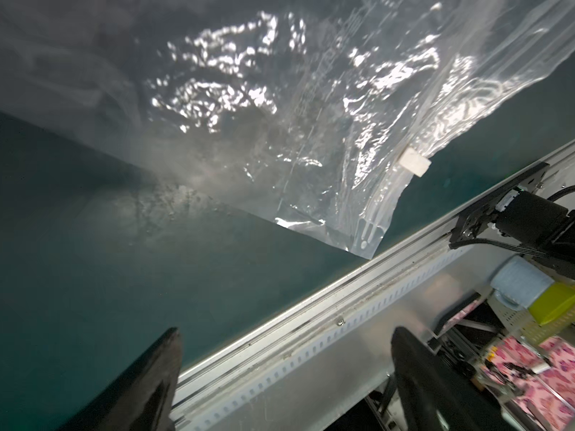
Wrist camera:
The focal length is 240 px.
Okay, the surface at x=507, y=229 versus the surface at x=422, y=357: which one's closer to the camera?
The surface at x=422, y=357.

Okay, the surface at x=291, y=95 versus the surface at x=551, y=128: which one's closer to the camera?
The surface at x=291, y=95.

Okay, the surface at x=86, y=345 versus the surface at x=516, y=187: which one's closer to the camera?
The surface at x=86, y=345.

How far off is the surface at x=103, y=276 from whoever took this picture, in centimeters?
About 13.1 cm.

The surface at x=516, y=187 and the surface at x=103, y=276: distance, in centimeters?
About 48.5 cm.

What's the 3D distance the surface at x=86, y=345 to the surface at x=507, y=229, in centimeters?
About 48.7 cm.

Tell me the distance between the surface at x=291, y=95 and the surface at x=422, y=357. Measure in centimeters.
About 11.7 cm.

